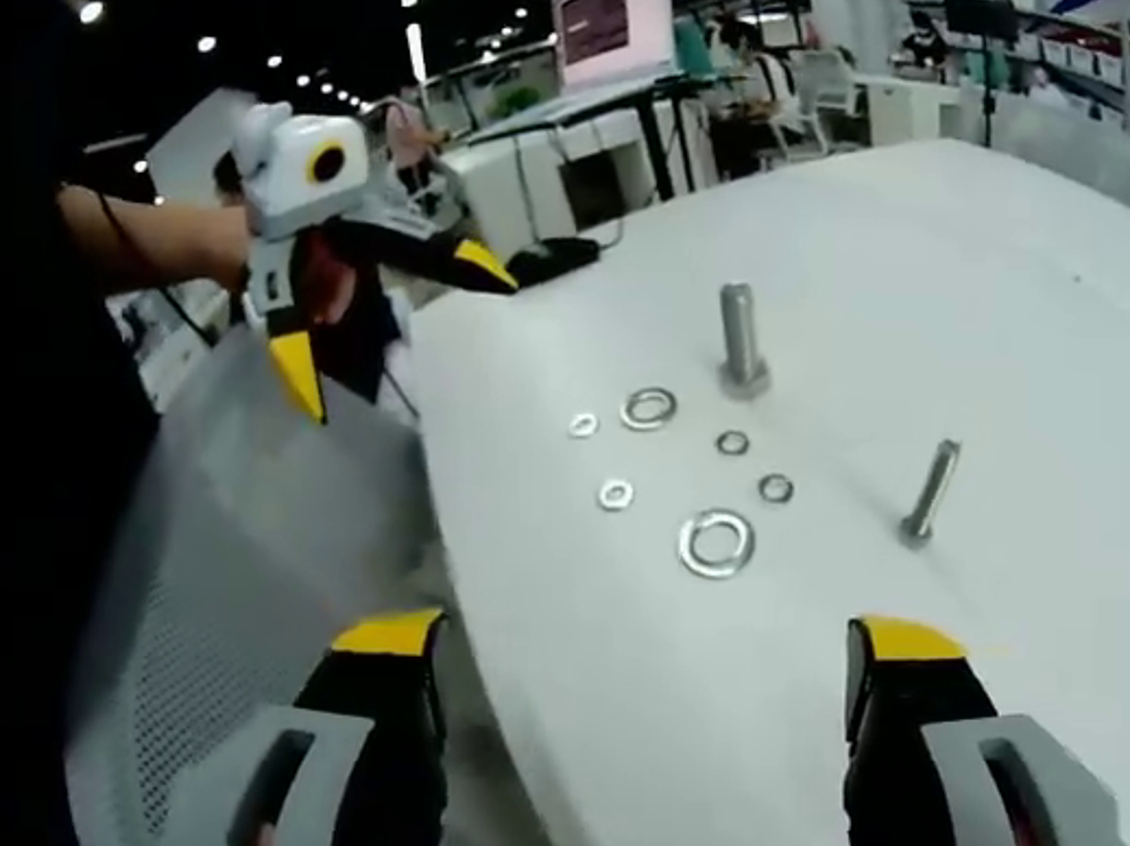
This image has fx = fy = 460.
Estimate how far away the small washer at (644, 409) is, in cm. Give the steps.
Real span ≈ 3.5 cm
Edge pixels: (620, 416), (675, 402)
Apparent span = √((675 - 620)² + (416 - 402)²) = 57 px
Depth = focal length × real span / apparent span = 460 × 3.5 / 57 = 28.2 cm
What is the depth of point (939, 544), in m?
0.173
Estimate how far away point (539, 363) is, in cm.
35.7
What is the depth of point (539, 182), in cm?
178.9
